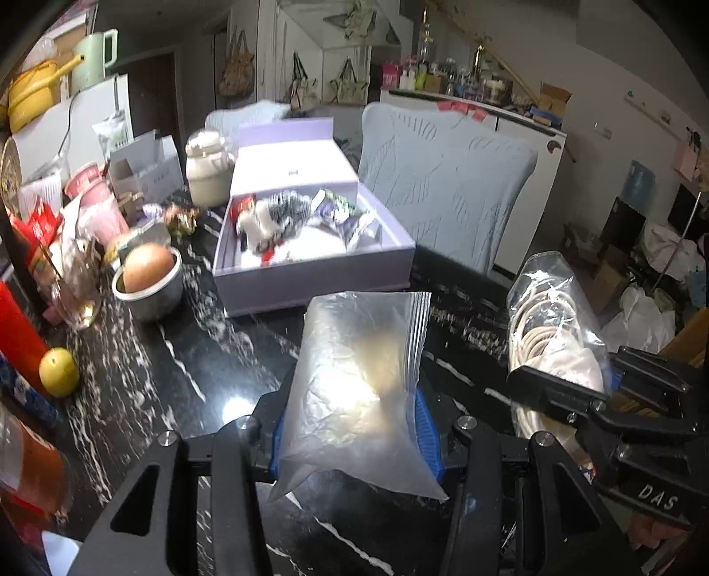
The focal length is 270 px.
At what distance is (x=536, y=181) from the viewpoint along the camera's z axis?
1148mm

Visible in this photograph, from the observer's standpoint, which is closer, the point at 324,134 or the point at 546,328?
the point at 546,328

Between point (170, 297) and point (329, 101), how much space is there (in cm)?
243.3

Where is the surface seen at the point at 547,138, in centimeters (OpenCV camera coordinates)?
(102.2, -85.1, 97.1)

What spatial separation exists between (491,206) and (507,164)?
0.106 meters

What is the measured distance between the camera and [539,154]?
1.052 meters

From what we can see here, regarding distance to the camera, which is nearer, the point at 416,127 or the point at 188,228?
the point at 188,228

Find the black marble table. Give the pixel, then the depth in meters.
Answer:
(186, 354), 0.240 meters

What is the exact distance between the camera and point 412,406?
9.2cm

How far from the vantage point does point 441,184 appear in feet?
1.880

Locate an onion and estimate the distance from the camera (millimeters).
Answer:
[148, 274], 234 millimeters

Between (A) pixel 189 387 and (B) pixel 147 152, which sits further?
(B) pixel 147 152

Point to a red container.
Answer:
[18, 336]

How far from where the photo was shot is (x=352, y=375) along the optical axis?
0.088 m

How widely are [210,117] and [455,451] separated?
1.037m

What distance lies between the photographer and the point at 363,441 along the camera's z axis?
7.4 cm

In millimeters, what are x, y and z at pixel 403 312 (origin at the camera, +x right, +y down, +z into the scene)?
(22, 5, 117)

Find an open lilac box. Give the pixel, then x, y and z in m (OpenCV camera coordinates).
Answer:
[309, 274], at (-0.045, -0.026, 0.279)

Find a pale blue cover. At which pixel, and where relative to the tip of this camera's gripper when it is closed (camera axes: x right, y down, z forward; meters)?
[443, 190], offset (0.210, -0.290, 0.444)

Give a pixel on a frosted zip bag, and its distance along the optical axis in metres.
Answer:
[358, 381], 0.088 metres

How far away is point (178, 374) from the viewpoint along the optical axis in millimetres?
222

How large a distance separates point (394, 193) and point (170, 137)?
2.111ft

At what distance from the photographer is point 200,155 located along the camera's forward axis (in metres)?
0.408
